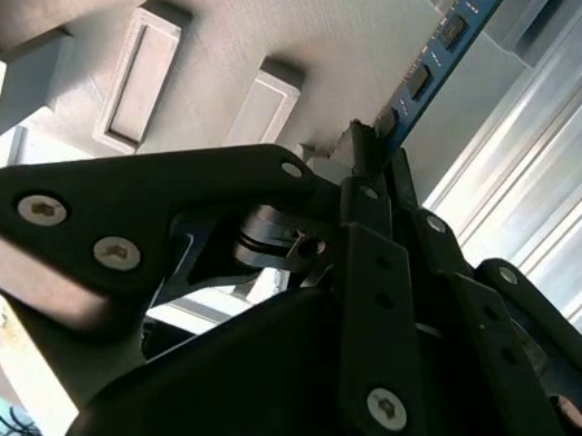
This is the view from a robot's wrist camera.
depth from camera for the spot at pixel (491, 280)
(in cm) 11.6 centimetres
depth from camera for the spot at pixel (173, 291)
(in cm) 10.5 centimetres
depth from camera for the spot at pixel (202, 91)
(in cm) 20.7 centimetres
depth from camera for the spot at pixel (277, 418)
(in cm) 6.7 centimetres
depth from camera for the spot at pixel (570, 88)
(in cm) 19.8 centimetres
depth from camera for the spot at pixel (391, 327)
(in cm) 8.1 centimetres
